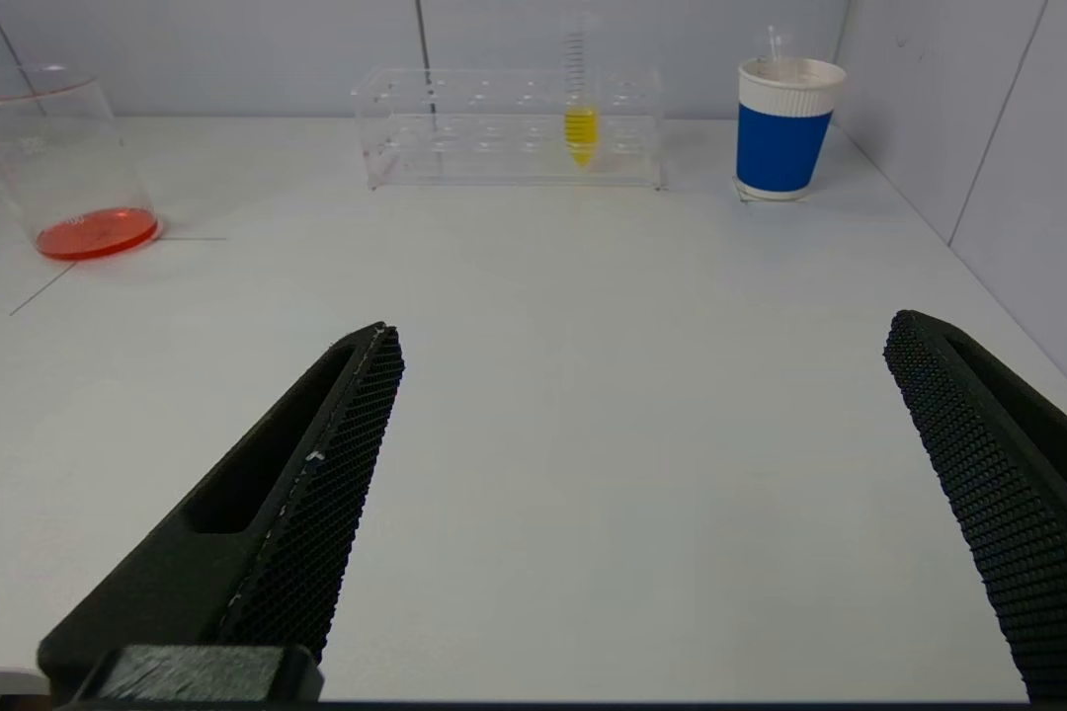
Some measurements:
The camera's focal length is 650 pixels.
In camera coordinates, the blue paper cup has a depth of 44.1cm.
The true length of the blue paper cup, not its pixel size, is 10.9cm.
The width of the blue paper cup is 6.2cm.
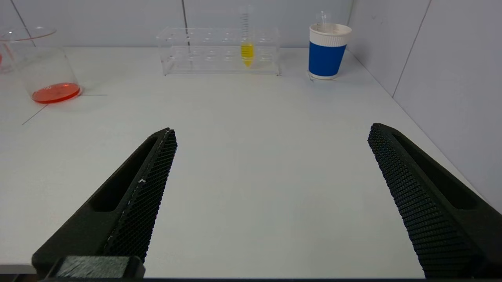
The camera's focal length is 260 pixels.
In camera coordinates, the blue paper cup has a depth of 44.7cm.
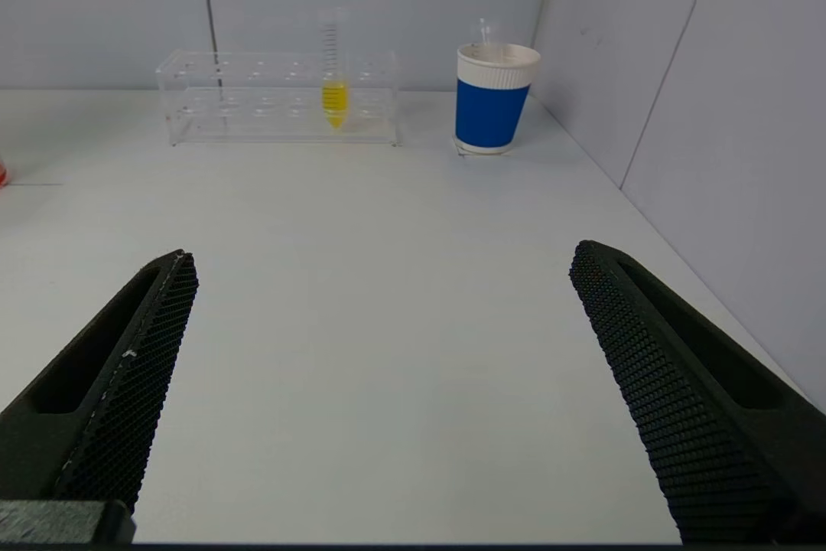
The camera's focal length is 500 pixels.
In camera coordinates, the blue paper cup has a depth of 44.1cm.
